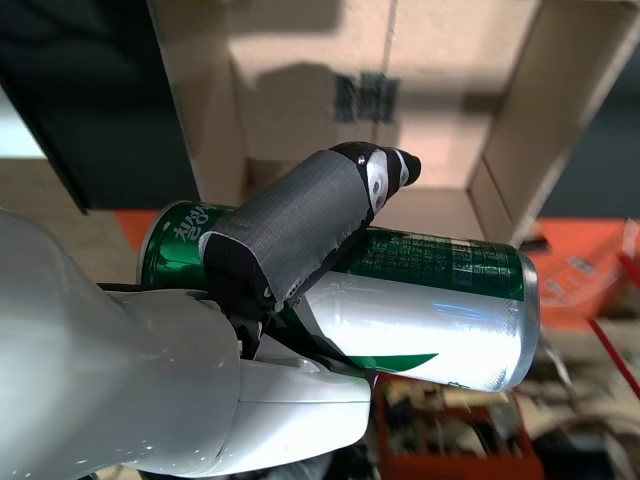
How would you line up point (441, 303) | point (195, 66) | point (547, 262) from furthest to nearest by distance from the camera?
point (547, 262) > point (195, 66) > point (441, 303)

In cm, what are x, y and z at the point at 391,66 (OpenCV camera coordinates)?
(4.9, -12.6, 28.0)

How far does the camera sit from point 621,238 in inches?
59.85

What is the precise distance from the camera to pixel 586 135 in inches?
12.24

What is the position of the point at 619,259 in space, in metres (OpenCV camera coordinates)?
(1.235, 0.072, 1.616)

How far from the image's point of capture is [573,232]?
59.34 inches

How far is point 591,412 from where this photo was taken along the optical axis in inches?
85.48

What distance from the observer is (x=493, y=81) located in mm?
283

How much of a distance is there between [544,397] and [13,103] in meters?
2.694

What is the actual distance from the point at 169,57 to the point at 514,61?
0.228 meters

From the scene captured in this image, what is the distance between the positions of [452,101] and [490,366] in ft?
0.776

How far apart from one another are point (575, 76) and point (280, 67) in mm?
188

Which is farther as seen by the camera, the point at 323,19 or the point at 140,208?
the point at 140,208

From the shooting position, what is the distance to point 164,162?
0.356 meters

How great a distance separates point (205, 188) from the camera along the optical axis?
26.6 centimetres

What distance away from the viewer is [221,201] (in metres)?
0.297

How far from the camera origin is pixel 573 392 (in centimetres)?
226.1

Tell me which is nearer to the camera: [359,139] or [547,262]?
[359,139]

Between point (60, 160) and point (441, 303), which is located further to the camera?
point (60, 160)

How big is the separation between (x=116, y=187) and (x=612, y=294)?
2.111 m

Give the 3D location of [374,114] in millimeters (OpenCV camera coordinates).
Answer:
(40, -101, 307)

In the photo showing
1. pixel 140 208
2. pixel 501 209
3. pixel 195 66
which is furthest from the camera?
pixel 140 208

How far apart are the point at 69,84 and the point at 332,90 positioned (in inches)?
8.17
